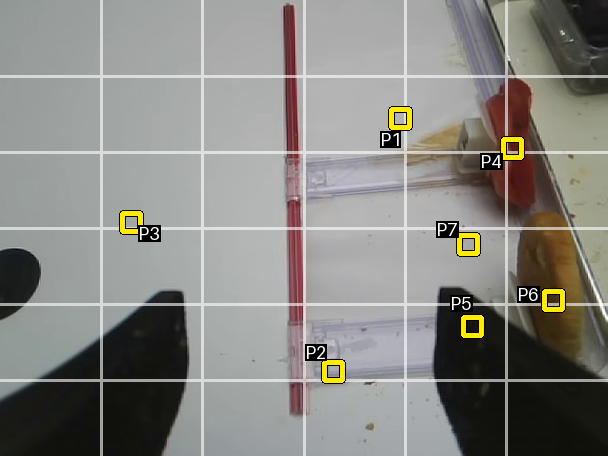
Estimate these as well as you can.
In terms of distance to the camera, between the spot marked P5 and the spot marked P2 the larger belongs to the spot marked P2.
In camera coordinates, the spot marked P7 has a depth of 36.4 cm.
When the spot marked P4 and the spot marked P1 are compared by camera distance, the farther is the spot marked P1.
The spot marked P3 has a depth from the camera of 40.8 cm.
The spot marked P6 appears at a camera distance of 25.3 cm.
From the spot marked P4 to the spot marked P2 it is 18.8 cm.
